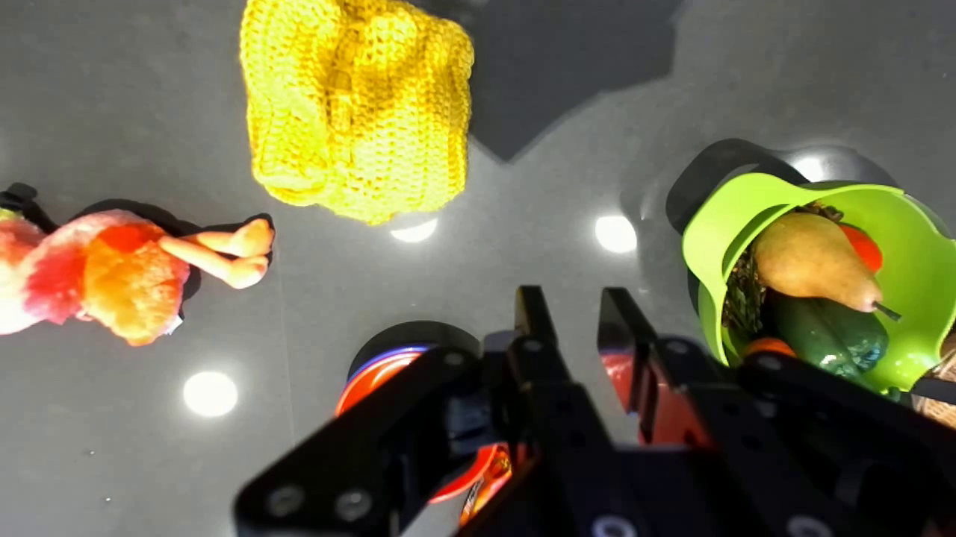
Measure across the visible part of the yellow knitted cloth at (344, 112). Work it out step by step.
Physical size ≈ 16.4 cm
Edges: (247, 112), (470, 112)
Size in the image = 470 − 247 = 223 px
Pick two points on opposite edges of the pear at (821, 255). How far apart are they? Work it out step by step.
Physical size ≈ 6.0 cm
Edges: (812, 296), (829, 220)
Size in the image = √((829 − 812)² + (296 − 220)²) = 78 px
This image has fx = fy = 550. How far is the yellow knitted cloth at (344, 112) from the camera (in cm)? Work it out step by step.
Depth = focal length × physical size / size in the image = 550 × 16.4 / 223 = 40.4 cm
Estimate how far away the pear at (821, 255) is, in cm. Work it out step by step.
Depth = focal length × physical size / size in the image = 550 × 6.0 / 78 = 42.3 cm
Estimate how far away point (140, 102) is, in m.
0.410
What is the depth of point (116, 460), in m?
0.514
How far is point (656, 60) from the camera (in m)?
0.421
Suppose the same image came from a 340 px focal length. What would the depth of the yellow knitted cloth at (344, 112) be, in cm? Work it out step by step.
Depth = focal length × physical size / size in the image = 340 × 16.4 / 223 = 25.0 cm
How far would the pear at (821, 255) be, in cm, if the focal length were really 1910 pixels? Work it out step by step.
Depth = focal length × physical size / size in the image = 1910 × 6.0 / 78 = 146.9 cm
